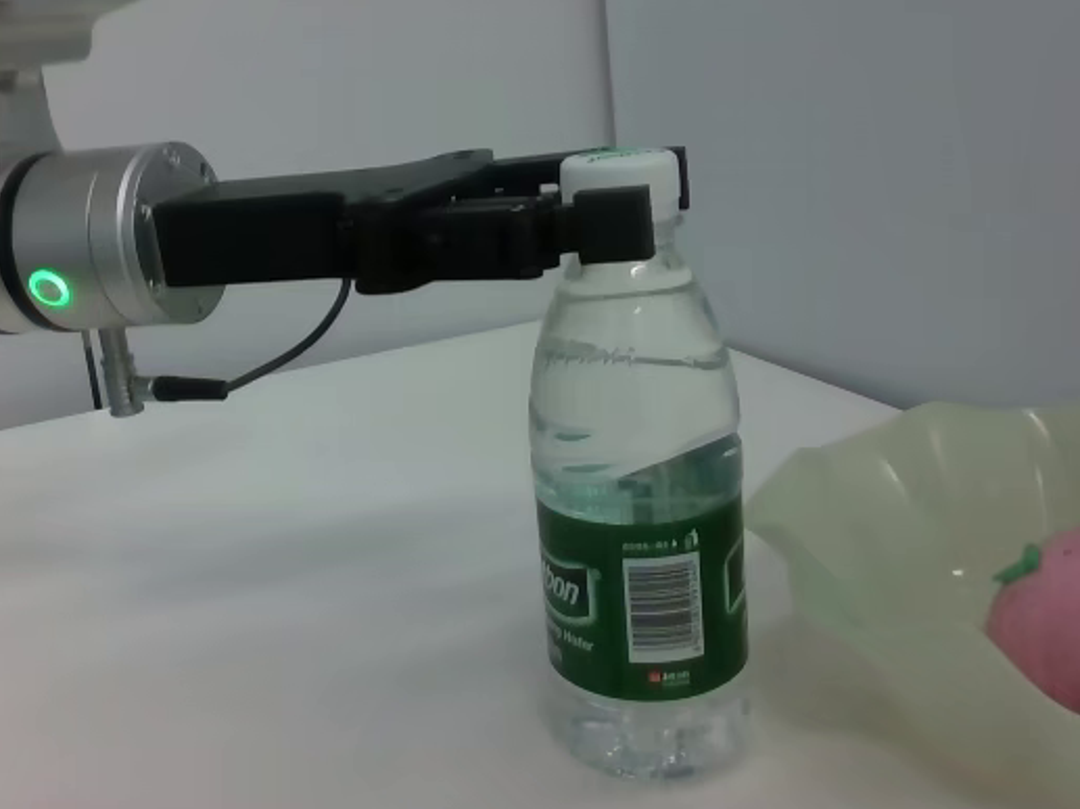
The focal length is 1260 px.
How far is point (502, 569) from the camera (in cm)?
50.3
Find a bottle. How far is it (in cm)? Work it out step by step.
Position in the image: (634, 396)
Endpoints: (534, 470), (740, 459)
Size in the image = √((740 − 534)² + (470 − 459)²) = 206 px
Physical size ≈ 5.7 cm
Distance = focal length × physical size ÷ size in the image = 1260 × 5.7 ÷ 206 = 34.9 cm
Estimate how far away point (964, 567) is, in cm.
44.1
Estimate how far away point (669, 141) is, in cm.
79.2
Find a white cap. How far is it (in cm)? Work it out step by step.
Position in the image: (606, 168)
Endpoints: (560, 185), (679, 185)
Size in the image = 679 − 560 = 119 px
Physical size ≈ 3.1 cm
Distance = focal length × physical size ÷ size in the image = 1260 × 3.1 ÷ 119 = 32.8 cm
